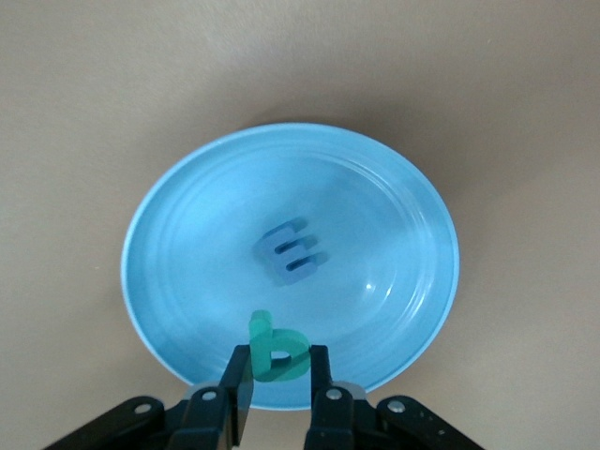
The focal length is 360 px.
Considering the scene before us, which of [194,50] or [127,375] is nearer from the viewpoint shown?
[194,50]

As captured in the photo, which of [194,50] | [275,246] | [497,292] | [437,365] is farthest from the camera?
[437,365]

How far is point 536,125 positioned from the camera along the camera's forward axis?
21.0 centimetres

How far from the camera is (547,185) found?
0.226 m

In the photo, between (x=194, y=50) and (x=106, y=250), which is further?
(x=106, y=250)

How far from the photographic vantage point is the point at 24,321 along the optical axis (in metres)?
0.237

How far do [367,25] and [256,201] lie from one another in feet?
0.357

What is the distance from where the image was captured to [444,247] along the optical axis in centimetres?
21.3

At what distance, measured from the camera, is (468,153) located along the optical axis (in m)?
0.214

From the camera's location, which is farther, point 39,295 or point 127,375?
point 127,375

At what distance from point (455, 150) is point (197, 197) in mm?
152

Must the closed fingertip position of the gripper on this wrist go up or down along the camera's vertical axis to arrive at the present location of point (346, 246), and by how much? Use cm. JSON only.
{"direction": "up", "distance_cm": 5.2}

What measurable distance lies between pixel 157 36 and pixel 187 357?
18.9 cm

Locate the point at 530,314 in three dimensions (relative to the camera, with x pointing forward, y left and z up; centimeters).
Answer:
(26.7, -16.9, -6.3)

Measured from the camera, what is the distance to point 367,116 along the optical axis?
201 mm

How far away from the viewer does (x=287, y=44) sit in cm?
18.4

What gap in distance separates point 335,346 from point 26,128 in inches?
8.92

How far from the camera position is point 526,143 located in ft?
0.704

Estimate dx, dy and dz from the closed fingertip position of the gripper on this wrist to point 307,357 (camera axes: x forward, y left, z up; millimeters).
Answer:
(-14, -12, 9)

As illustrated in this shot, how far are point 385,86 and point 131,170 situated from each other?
0.148 meters

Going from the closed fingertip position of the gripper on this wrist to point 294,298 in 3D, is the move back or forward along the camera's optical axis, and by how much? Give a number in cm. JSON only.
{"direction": "forward", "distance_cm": 7.5}

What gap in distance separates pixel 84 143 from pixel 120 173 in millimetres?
23

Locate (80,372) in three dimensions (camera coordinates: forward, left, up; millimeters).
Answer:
(257, 159, -103)

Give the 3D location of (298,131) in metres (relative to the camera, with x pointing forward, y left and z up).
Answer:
(0.180, 0.002, 0.048)

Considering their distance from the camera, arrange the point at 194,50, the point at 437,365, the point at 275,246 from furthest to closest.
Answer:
1. the point at 437,365
2. the point at 275,246
3. the point at 194,50

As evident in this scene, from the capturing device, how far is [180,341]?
234 millimetres

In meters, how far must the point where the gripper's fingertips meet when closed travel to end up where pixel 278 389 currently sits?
0.106
